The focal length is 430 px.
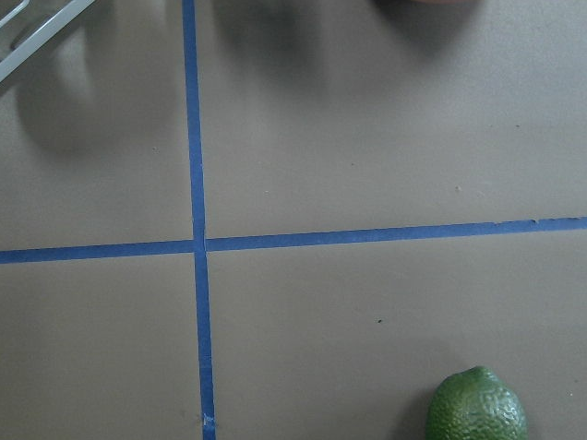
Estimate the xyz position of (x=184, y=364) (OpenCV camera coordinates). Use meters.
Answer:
(-0.084, 0.111, 0.329)

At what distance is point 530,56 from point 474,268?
0.589ft

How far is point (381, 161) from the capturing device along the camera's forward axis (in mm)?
342

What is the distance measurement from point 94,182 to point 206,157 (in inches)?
3.49

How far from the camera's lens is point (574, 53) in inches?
13.83

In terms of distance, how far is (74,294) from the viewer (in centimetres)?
32.9

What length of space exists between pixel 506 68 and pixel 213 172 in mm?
251

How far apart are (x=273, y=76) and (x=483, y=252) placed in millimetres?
218

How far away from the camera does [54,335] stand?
0.327 m

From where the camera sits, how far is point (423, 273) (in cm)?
33.8

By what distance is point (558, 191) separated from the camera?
345mm

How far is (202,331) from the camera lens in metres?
0.330

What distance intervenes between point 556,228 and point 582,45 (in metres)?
0.153

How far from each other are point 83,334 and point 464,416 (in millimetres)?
281

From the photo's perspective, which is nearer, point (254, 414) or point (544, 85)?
point (254, 414)

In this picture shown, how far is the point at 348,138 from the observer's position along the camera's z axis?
0.342 m

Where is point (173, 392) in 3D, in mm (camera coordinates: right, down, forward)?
(-91, 132, 327)

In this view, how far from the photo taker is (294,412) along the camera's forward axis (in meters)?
0.329

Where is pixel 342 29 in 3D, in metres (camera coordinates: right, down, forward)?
(0.040, -0.154, 0.347)
